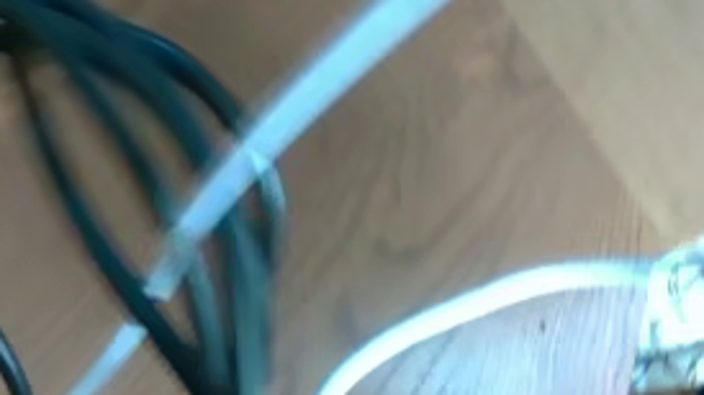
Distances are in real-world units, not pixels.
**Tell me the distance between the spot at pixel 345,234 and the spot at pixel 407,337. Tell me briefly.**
Just about 0.07 m.

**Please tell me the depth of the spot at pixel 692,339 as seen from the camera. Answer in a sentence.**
It's 3.05 m away.

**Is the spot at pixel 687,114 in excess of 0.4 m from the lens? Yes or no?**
Yes

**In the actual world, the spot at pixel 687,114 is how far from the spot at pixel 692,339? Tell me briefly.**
approx 2.44 m

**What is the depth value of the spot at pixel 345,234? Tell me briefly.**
About 0.51 m from the camera.

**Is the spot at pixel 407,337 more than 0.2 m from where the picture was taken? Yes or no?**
Yes

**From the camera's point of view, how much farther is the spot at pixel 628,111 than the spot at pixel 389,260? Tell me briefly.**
Estimated 0.33 m.

